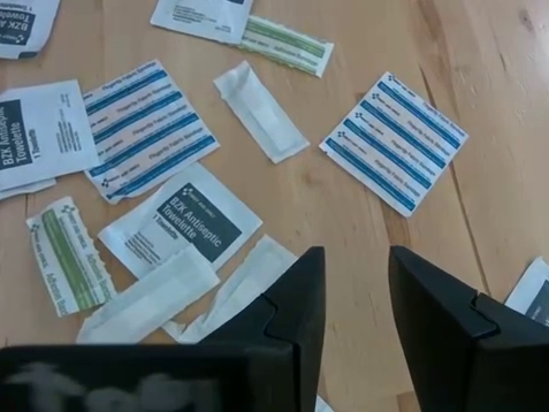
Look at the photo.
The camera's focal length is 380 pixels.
**Question:** How far is the white packet located at (279, 137) from my fingertips?
**Answer:** 4.3 inches.

**Question:** Forward distance along the tool axis, fingertips to the blue-striped strip located at (340, 149)?
**Answer:** 4.0 inches.

**Question:** Is it a move to the right to line the TCP up with the blue-striped pack located at (394, 143)?
**Answer:** Yes.

**Question:** What lateral offset do the fingertips have to make up to be aligned with the blue-striped strip located at (340, 149)?
**Answer:** 0.2 inches left.

